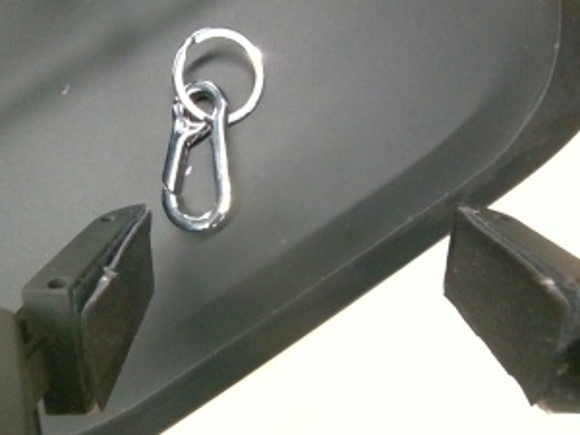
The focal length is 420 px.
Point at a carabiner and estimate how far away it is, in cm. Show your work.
Pixel: (188, 130)
Edges: (197, 82), (197, 231)
Apparent span = 231 - 82 = 149 px
Actual span ≈ 5.1 cm
Depth = focal length × actual span / apparent span = 420 × 5.1 / 149 = 14.4 cm
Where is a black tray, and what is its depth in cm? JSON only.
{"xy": [441, 72], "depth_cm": 15.3}
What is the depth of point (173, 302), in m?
0.142
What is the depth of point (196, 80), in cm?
14.4
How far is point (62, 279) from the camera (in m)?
0.068
